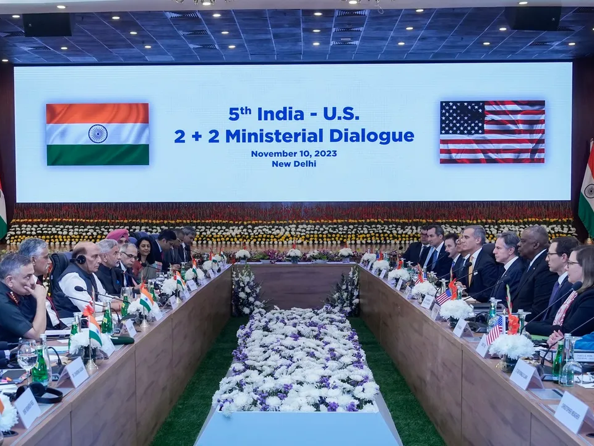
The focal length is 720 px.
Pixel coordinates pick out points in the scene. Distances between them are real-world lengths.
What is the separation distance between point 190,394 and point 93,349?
215 centimetres

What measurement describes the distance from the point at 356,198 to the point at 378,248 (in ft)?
3.03

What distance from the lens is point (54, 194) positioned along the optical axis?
38.6ft

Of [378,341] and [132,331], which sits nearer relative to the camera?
[132,331]

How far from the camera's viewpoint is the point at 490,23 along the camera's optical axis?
9.08 m

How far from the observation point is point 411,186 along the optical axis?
1165cm

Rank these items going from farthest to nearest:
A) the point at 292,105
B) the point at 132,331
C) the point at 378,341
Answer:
the point at 292,105 > the point at 378,341 > the point at 132,331

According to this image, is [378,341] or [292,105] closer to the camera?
[378,341]

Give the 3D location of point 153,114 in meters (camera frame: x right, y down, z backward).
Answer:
(-2.34, -1.75, -11.60)

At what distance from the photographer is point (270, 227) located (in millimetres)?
11807

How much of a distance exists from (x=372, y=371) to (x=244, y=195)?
20.4 feet

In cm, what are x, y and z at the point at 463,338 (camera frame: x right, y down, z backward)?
(85, 59, -367)

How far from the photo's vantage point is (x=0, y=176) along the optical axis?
11866 mm

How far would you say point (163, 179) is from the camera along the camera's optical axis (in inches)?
460

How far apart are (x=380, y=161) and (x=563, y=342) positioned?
29.9 ft

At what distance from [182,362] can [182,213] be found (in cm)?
699

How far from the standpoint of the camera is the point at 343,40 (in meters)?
10.1

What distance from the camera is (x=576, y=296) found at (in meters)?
3.83

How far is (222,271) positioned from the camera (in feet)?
26.6

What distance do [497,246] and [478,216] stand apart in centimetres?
651

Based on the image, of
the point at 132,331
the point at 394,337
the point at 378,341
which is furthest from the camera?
the point at 378,341

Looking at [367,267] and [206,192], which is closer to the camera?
[367,267]

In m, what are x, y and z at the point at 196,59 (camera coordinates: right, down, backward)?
(-1.60, -2.59, -11.34)
